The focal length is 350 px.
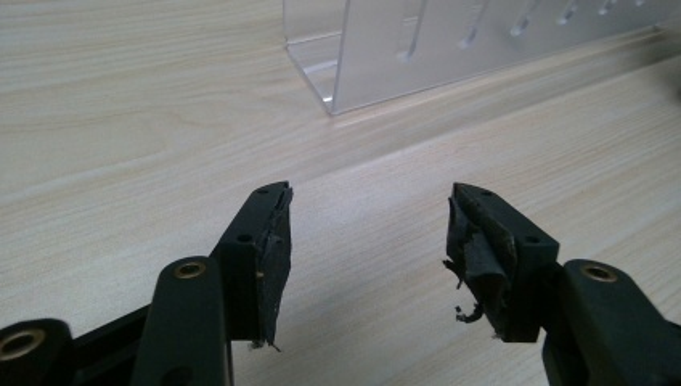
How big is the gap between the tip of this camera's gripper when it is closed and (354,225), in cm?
3.9

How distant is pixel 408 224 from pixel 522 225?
7.8 cm

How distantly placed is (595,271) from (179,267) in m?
0.081

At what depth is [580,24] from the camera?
0.222 meters

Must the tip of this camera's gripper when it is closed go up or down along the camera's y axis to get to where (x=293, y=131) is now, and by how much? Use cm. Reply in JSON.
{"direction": "up", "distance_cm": 3.9}

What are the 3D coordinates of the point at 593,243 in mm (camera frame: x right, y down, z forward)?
(118, 24, 162)

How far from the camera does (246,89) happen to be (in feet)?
0.620

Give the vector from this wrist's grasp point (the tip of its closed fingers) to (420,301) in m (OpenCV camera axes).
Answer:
(0.022, 0.035, 0.023)

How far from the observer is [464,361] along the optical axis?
0.127 metres

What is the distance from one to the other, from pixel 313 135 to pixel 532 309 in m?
0.128

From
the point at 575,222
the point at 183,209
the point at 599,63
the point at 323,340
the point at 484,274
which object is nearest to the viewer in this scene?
the point at 484,274

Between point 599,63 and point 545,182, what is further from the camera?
point 599,63

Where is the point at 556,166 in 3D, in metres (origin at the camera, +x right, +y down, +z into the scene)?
(0.116, -0.014, 0.186)

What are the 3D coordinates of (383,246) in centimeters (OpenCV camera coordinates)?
(1.8, 2.3, 14.8)

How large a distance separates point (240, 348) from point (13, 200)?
0.111 metres

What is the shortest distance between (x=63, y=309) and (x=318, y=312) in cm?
8.9

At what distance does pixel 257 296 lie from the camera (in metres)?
0.072

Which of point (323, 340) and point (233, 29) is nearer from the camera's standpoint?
point (323, 340)

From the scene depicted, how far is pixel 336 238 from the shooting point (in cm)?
14.7

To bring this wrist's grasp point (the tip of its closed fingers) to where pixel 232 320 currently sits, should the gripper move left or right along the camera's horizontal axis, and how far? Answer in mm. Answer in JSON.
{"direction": "left", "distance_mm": 33}

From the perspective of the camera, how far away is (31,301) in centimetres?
12.1

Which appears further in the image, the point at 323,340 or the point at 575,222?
the point at 575,222

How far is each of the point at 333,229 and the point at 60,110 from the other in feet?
0.473

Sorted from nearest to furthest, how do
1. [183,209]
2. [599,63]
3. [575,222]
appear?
[183,209] < [575,222] < [599,63]

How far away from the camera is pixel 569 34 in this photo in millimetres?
225

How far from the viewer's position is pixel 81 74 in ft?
0.592

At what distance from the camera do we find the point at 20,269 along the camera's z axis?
0.413 feet
